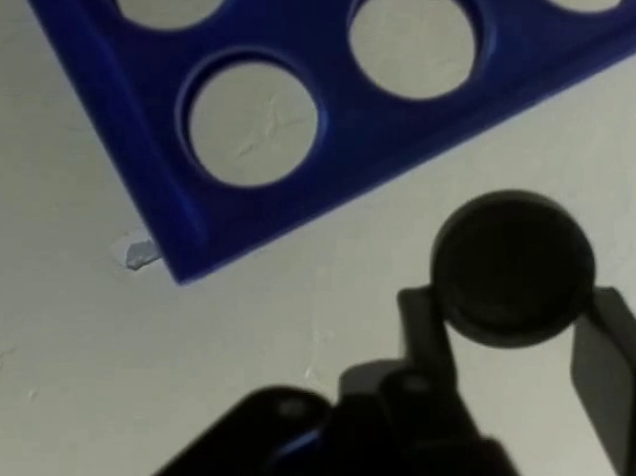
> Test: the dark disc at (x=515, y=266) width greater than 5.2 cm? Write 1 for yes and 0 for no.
0
